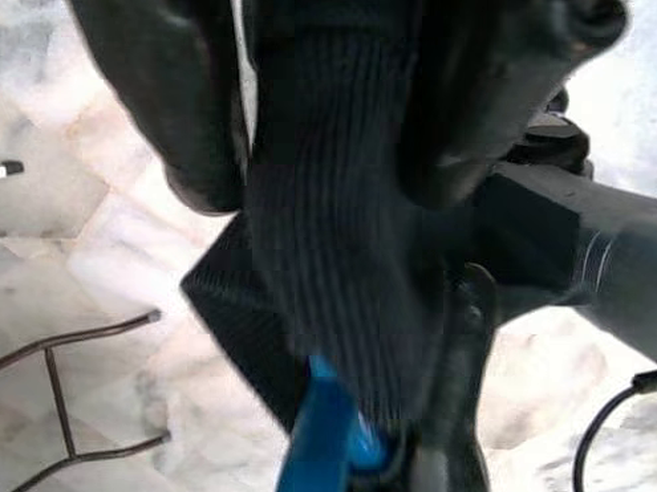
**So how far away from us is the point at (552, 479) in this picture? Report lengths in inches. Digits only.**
45.2

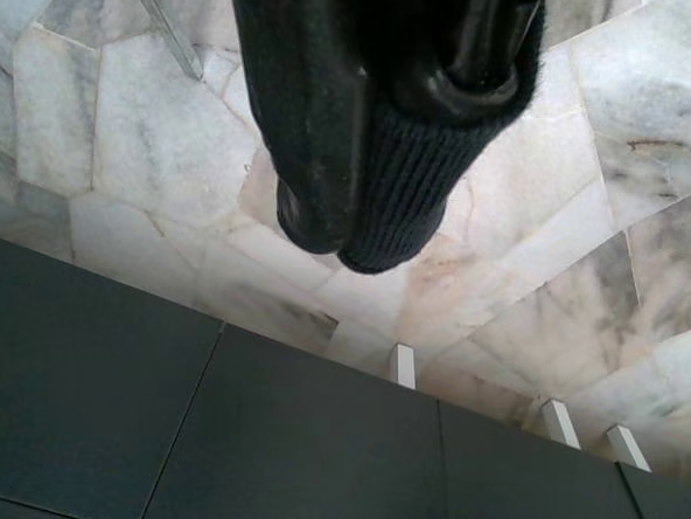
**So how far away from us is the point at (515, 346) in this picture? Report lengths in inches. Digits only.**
37.6

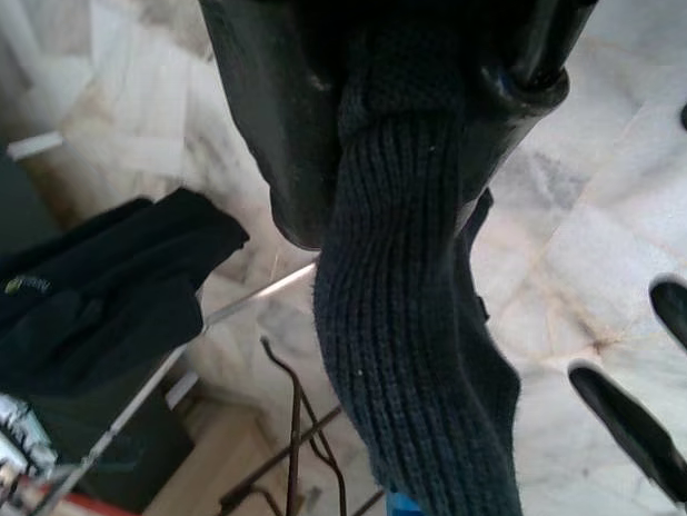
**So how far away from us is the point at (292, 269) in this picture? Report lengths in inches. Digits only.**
47.2

